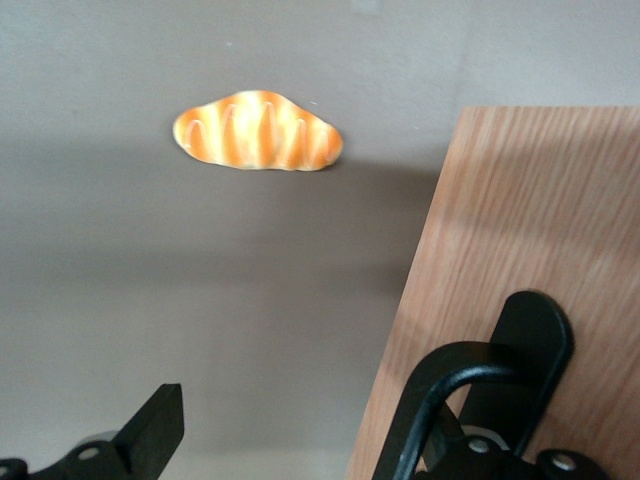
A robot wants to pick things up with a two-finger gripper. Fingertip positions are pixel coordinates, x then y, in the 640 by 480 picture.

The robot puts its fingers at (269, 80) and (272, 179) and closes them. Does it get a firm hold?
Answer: Yes

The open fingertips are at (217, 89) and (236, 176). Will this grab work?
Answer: Yes

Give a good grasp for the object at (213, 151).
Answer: [[261, 179], [262, 78]]

